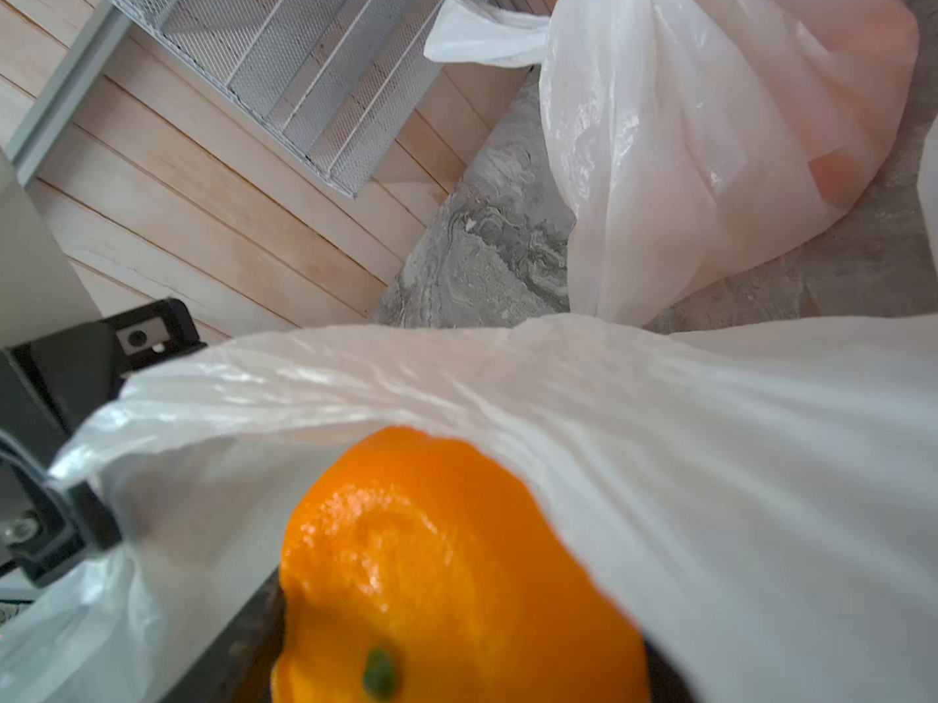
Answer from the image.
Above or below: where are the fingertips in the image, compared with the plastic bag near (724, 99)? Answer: Below.
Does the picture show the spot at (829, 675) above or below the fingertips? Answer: Below.
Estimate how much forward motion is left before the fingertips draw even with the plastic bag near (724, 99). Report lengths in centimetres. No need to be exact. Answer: 19 centimetres.
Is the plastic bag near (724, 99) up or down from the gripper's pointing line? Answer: Up.
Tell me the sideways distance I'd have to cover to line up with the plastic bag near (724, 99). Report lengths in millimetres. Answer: Right 135 millimetres.
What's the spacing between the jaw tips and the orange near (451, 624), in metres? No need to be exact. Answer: 0.03 metres.
